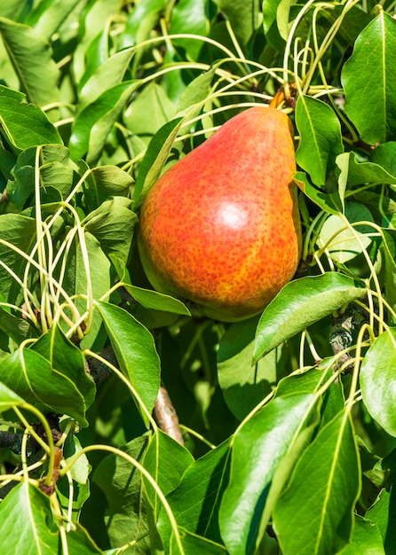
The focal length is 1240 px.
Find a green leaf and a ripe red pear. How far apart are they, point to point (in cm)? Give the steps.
Green leaf: at (258, 468), depth ≈ 49.0 cm
Ripe red pear: at (226, 218), depth ≈ 56.4 cm
Offset across the image ≈ 10.3 cm
Depth offset = 56.4 - 49.0 = 7.4 cm
Distance = sqrt(offset across the image^2 + depth offset^2) = sqrt(10.3^2 + 7.4^2) = 12.7 cm
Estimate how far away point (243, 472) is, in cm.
48.8
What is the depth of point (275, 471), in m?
0.487
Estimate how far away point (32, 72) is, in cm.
70.2
